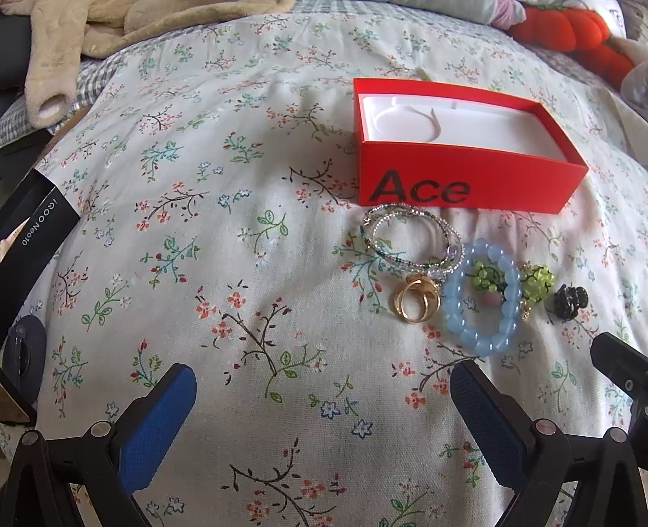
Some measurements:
In camera coordinates, the surface at (x=322, y=170) has a depth of 8.7 inches.
Judging by eye, the surface at (x=84, y=390) is 5.2 inches from the camera.
The surface at (x=357, y=416) and the surface at (x=84, y=390) sit about 6.6 inches from each other.
From the lens, the surface at (x=357, y=416) is about 5.3 inches away.
